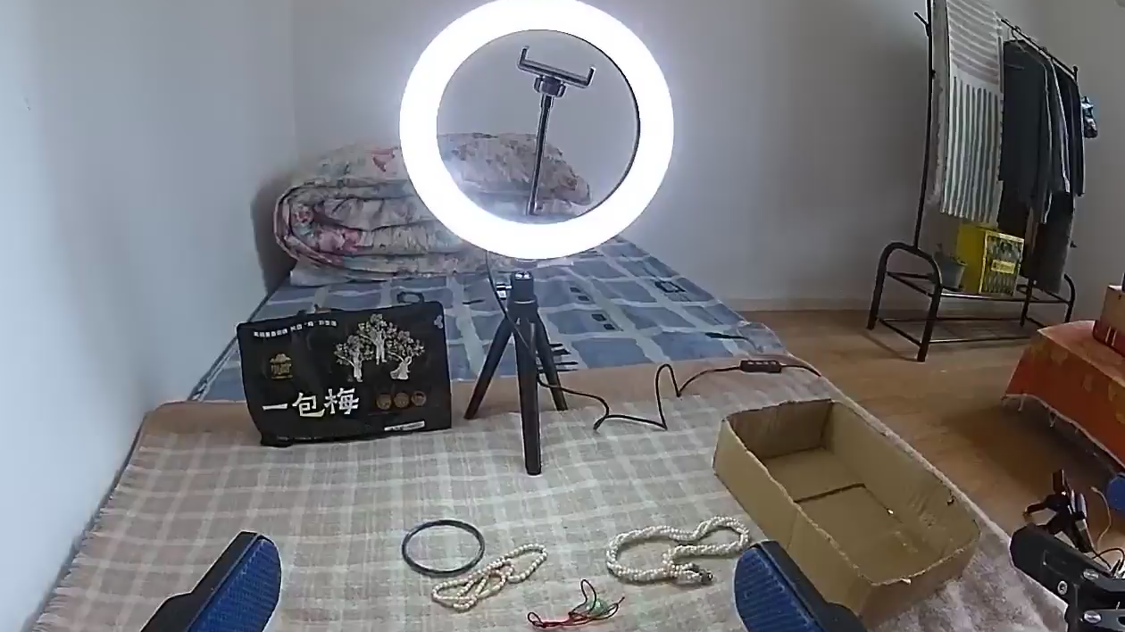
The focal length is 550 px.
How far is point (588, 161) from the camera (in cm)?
167.7
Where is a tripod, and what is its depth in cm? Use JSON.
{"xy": [522, 322], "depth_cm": 56.7}
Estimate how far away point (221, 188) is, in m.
0.915
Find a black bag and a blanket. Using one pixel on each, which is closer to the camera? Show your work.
Black bag: pixel (329, 375), depth ≈ 58.7 cm
Blanket: pixel (348, 218), depth ≈ 117.3 cm
Depths: 58.7 < 117.3
Closer to the camera: black bag
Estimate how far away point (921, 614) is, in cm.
33.5
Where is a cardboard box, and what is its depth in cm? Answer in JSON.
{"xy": [869, 524], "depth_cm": 44.0}
